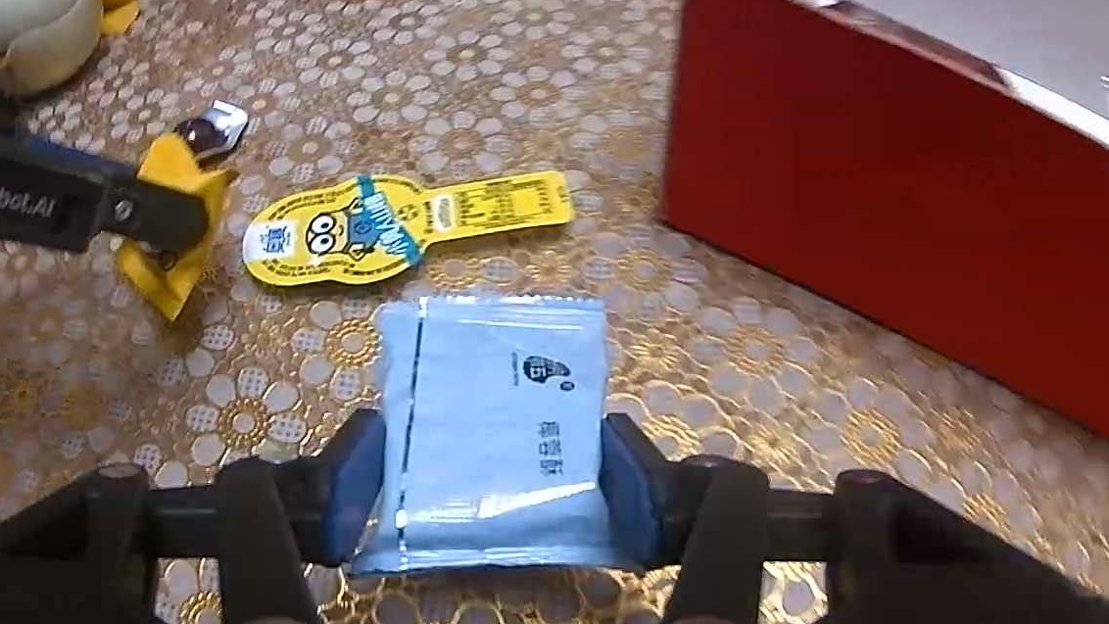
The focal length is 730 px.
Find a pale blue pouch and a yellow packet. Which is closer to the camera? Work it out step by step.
Pale blue pouch: at (495, 388), depth ≈ 14.9 cm
Yellow packet: at (363, 229), depth ≈ 26.3 cm
Depths: 14.9 < 26.3
Answer: pale blue pouch
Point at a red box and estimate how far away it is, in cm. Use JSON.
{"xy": [838, 154], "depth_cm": 19.1}
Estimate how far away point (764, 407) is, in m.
0.215
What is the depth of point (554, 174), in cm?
27.0
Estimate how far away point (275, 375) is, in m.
0.237
